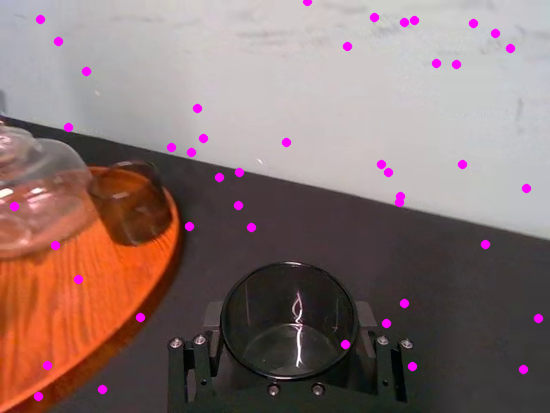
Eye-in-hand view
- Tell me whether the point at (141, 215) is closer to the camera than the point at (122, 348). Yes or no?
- No
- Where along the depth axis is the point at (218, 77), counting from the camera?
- About 392 mm
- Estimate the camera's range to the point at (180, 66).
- About 412 mm
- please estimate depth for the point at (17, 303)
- About 282 mm
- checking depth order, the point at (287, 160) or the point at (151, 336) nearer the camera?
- The point at (151, 336)
